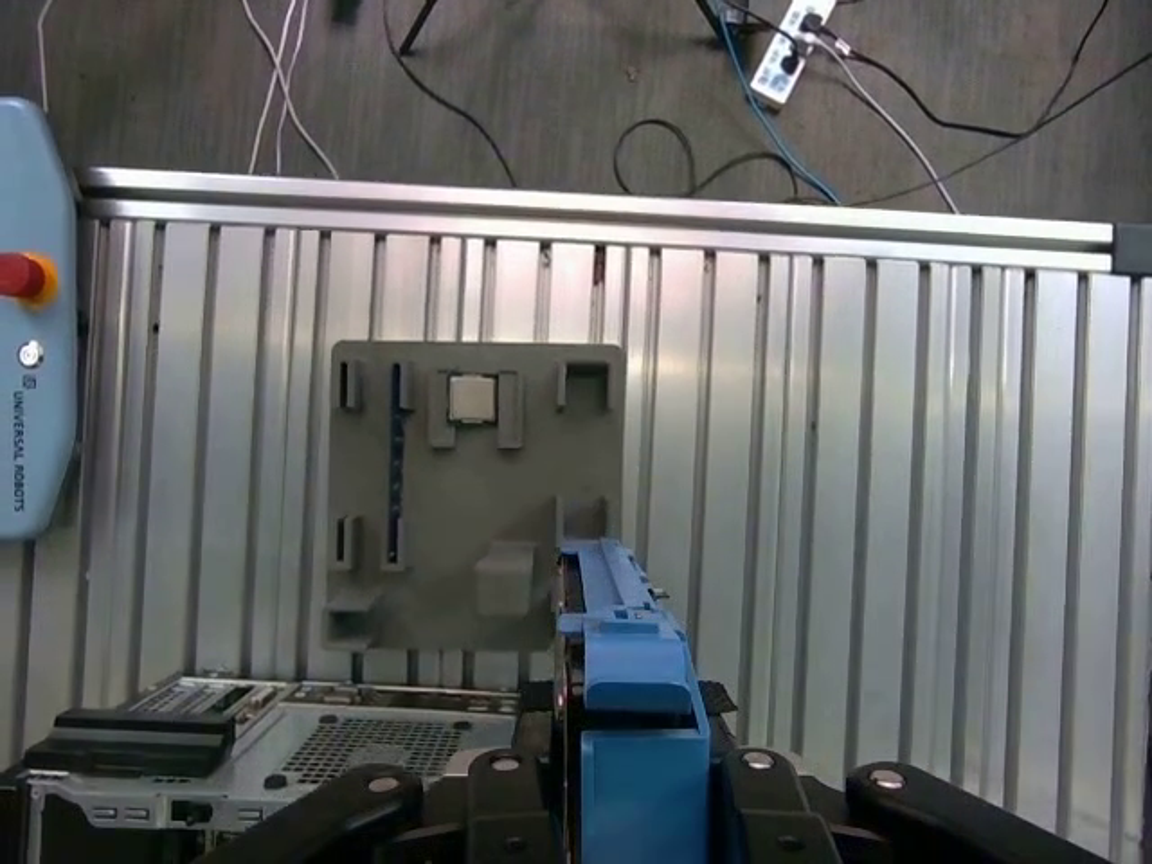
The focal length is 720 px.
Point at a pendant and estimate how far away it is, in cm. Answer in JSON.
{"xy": [27, 398], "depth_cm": 47.2}
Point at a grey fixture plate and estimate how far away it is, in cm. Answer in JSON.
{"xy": [477, 596], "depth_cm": 36.7}
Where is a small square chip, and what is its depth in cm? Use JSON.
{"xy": [472, 398], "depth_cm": 49.7}
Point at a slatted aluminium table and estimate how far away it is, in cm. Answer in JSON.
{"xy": [864, 452], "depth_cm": 52.0}
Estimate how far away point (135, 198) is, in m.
0.52
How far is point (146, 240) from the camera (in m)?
0.51
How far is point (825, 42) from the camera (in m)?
1.37
